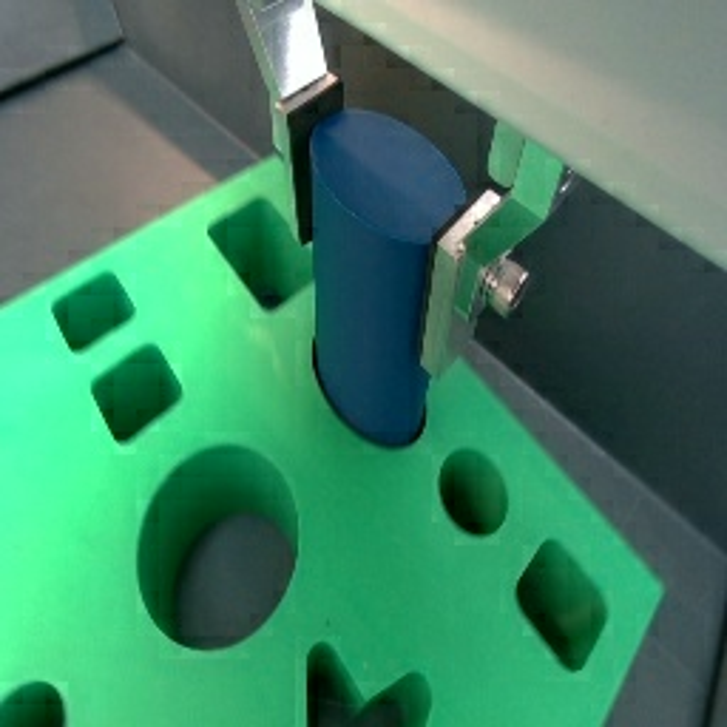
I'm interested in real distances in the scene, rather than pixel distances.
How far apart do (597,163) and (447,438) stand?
0.117 metres

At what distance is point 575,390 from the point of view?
0.776ft

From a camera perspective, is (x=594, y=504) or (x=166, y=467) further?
(x=594, y=504)

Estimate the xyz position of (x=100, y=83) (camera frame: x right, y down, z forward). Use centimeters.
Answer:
(-19.8, -16.3, 34.1)

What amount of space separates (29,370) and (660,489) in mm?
292

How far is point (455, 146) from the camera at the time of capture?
237 millimetres

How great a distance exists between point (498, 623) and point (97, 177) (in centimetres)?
30.8

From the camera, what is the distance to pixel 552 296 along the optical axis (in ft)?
0.750

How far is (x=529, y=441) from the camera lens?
0.178 metres

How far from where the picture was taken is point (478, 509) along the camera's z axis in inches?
7.34

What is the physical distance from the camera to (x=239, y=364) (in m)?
0.181

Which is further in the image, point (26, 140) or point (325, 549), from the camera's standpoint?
point (26, 140)

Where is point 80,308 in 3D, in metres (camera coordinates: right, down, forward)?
(-0.122, -0.018, 0.195)

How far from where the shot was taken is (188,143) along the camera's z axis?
0.319 m

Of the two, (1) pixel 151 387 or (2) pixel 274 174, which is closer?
(1) pixel 151 387

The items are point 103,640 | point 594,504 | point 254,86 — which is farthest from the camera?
point 254,86

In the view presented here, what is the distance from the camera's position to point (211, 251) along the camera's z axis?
0.207 m

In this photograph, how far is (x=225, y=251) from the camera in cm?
22.8

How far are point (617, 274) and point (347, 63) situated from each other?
0.559 ft

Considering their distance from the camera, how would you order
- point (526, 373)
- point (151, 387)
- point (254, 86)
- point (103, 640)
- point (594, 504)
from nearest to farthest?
1. point (103, 640)
2. point (151, 387)
3. point (594, 504)
4. point (526, 373)
5. point (254, 86)

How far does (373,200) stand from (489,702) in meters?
0.119

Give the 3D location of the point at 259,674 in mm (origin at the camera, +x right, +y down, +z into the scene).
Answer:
(-29, 70, 132)

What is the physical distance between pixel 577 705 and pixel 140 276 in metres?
0.206
